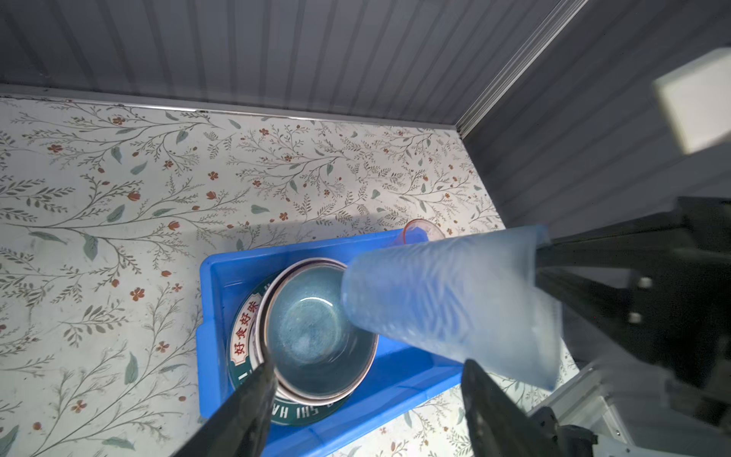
Need the left-right offset of the plastic bin at [409, 375] wrt the fingertips. Answer in inches. A rough figure will do.
=> 3 inches to the right
The plastic bin at [409, 375]: still ahead of the fingertips after they advance 20 inches in the direction they face?
=> no
